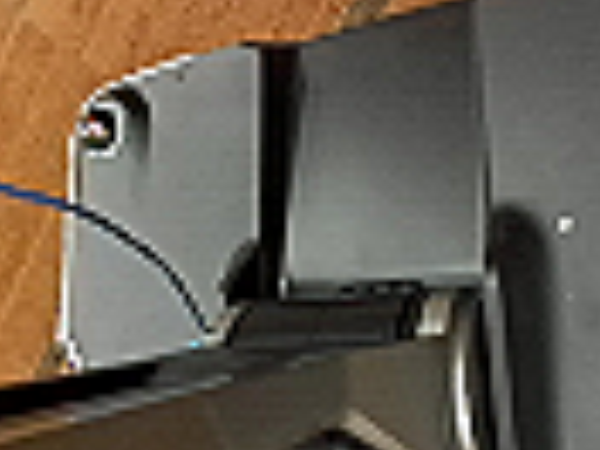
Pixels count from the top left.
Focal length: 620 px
- Less than 20in between the lens and the spot at (392, 419)?
- yes
- Is distance camera to the spot at (426, 310) smaller than 10in?
- no
- What's the distance from my viewpoint to the spot at (98, 289)? Round it.
- approximately 24in
